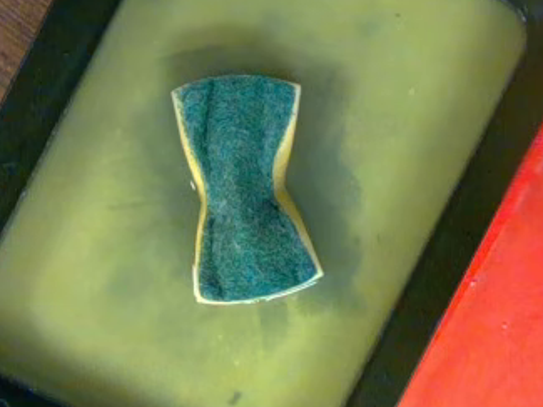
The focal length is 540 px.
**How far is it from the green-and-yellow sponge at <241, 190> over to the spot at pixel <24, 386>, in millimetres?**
Around 132 mm.

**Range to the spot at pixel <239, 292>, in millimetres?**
Roughly 217 mm from the viewpoint.

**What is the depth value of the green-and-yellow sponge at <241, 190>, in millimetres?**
Depth: 219 mm.

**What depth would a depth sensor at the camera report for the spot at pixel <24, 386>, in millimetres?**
Looks like 240 mm.

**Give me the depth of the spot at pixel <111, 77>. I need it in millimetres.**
Roughly 245 mm from the viewpoint.

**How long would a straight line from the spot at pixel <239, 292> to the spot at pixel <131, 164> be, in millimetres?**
Looks like 78 mm.

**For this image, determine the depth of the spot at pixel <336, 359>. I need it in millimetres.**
Maybe 245 mm.

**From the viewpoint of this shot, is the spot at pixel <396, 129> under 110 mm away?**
Nope

